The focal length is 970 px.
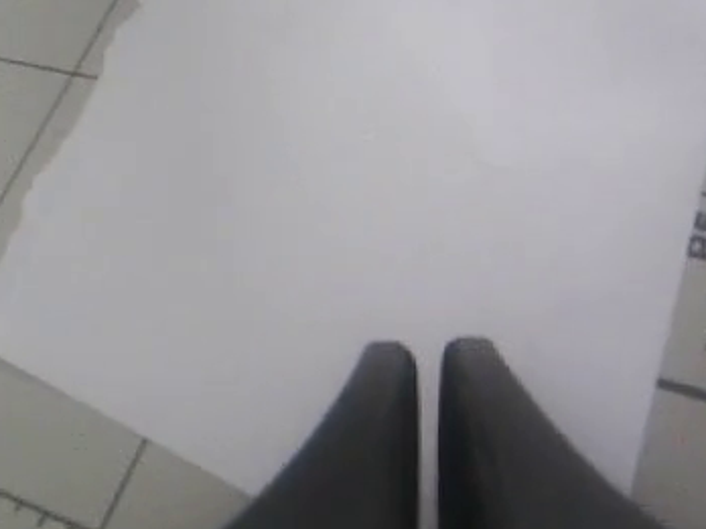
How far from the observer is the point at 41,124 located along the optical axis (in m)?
0.184

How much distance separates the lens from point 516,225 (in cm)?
14.2

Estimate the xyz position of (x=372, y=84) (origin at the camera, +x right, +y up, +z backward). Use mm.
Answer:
(3, 30, -162)

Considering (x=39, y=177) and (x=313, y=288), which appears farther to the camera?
(x=39, y=177)

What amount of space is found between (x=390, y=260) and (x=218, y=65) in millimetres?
54

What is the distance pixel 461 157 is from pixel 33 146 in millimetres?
82

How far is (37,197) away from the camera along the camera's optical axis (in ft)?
0.582

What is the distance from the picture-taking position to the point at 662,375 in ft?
0.416

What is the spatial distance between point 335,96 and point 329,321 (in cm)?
4.0

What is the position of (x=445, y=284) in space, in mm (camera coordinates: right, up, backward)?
(14, -3, -143)

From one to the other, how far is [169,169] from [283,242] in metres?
0.028

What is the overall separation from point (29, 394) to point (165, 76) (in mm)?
60

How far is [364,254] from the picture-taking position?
0.150 meters

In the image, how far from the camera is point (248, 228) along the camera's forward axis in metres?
0.159

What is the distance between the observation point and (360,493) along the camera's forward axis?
82 mm

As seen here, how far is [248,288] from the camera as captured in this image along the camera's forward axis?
0.154 m

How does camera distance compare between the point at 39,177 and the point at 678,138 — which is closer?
the point at 678,138

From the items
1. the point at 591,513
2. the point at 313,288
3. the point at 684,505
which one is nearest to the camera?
the point at 591,513

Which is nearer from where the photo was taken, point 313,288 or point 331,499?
point 331,499

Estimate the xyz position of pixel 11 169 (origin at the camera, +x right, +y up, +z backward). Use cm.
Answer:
(-6.2, 1.8, -18.2)

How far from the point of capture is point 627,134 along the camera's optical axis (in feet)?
0.465

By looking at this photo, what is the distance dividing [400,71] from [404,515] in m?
0.091

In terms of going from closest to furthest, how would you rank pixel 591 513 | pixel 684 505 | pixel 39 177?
pixel 591 513, pixel 684 505, pixel 39 177
